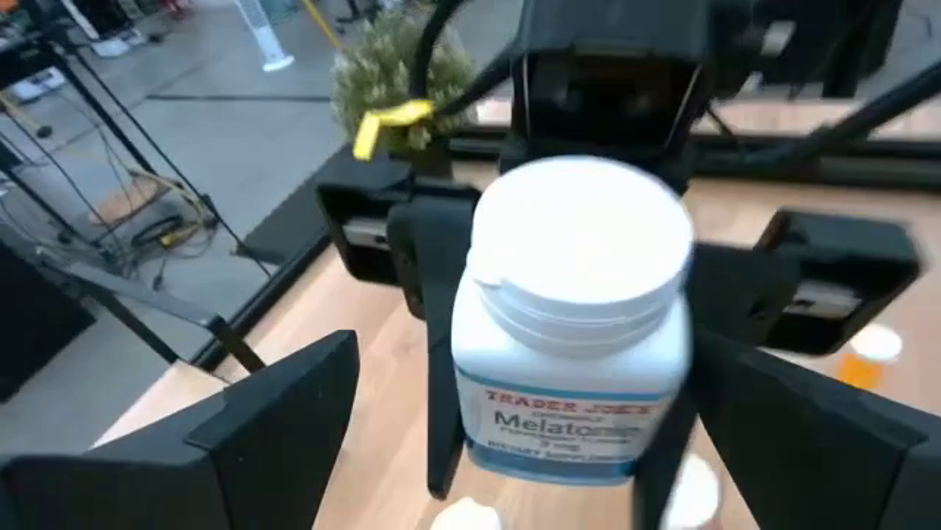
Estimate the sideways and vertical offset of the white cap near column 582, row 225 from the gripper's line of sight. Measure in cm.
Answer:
1.0 centimeters right / 3.3 centimeters up
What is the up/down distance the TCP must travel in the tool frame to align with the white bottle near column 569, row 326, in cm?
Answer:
1.9 centimeters up
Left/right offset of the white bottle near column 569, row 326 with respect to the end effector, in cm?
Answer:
0.6 centimeters right
